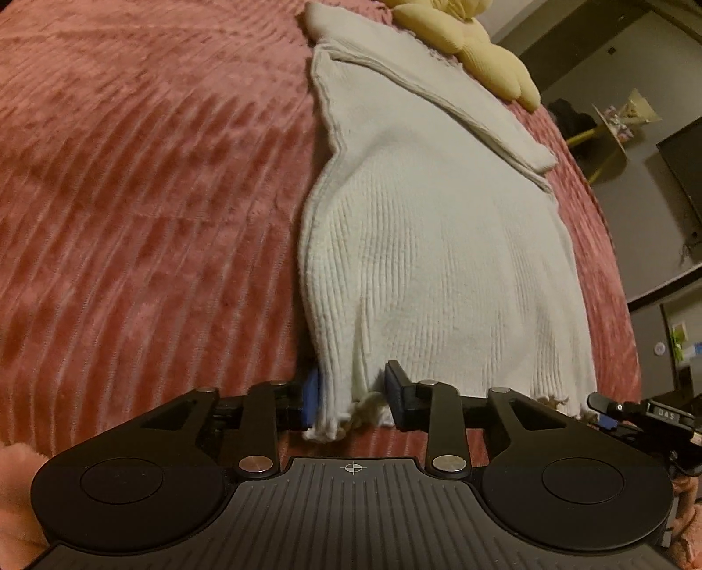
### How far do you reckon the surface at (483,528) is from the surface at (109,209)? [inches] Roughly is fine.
7 inches

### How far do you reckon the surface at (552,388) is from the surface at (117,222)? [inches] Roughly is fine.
13 inches

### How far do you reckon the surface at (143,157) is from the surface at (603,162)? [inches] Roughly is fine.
105 inches

